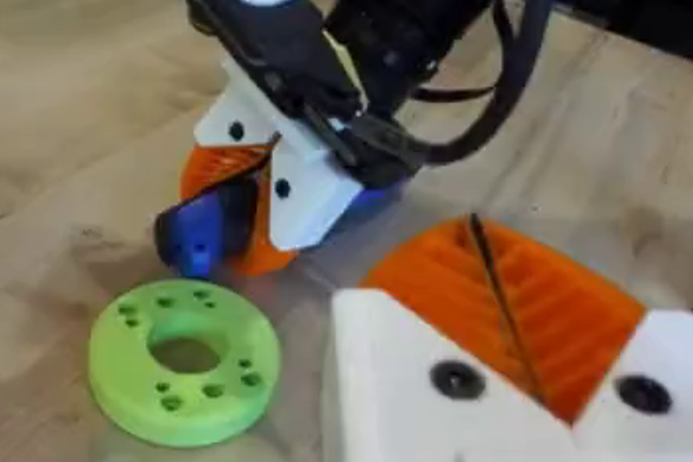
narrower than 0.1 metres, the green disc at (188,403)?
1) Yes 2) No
1) Yes
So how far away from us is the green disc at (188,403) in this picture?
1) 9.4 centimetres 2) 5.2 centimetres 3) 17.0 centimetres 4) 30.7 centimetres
4) 30.7 centimetres
